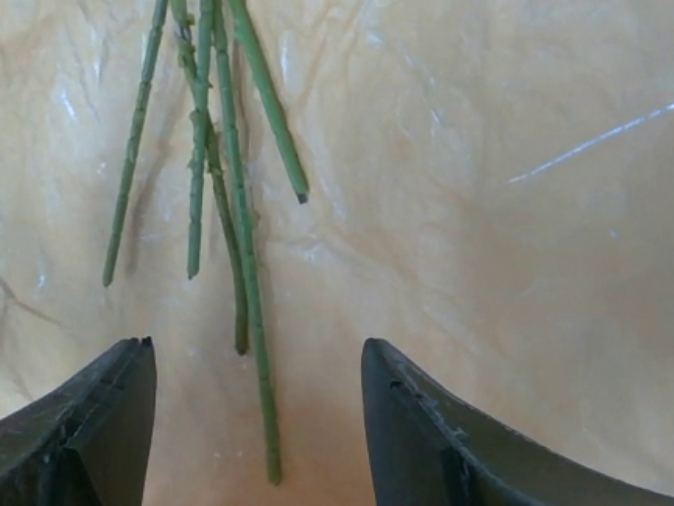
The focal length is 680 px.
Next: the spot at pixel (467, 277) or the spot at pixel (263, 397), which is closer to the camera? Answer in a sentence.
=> The spot at pixel (467, 277) is nearer the lens.
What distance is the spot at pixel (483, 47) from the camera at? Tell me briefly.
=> Around 7.4 inches.
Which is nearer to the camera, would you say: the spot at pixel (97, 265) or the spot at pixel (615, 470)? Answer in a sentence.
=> The spot at pixel (615, 470) is in front.
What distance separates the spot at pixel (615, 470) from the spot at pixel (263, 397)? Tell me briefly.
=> Close to 5.2 inches.
